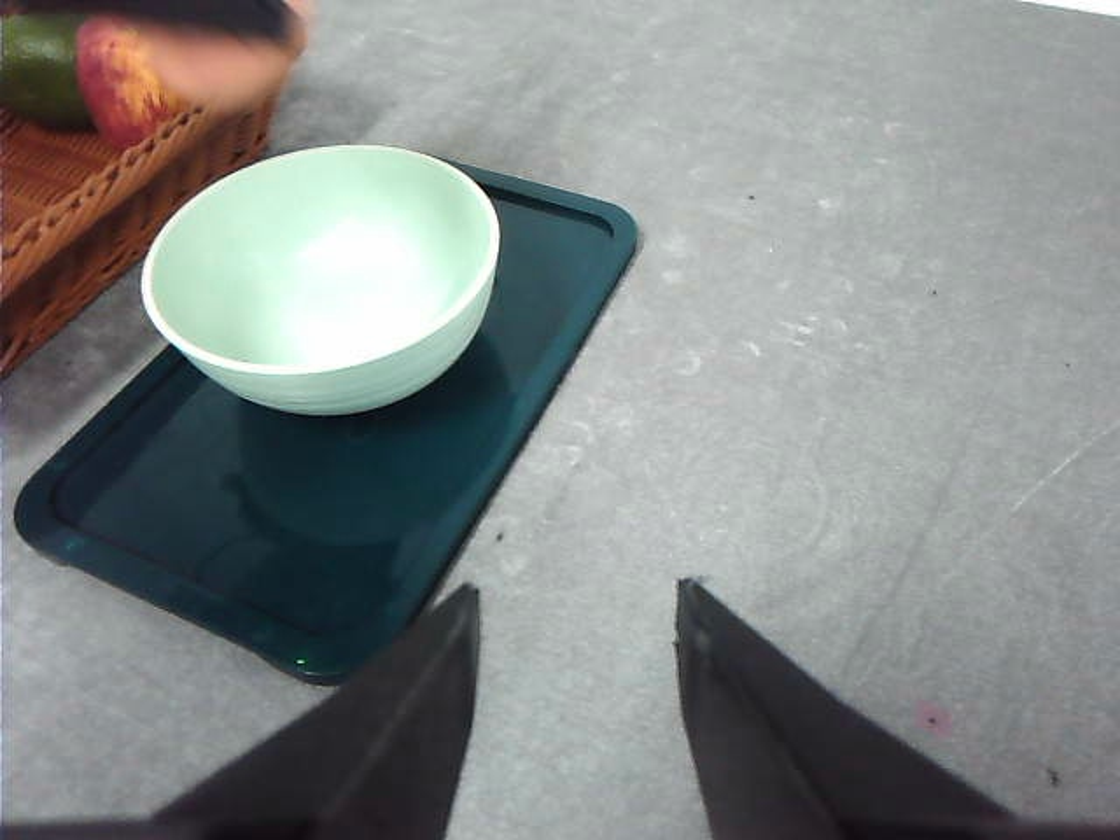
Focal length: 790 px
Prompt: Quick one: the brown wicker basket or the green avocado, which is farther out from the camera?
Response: green avocado

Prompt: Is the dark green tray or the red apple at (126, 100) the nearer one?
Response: dark green tray

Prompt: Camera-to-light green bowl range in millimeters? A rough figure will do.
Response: 348

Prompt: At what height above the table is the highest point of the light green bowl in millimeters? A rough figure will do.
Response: 70

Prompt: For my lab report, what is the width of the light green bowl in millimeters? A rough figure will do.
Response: 120

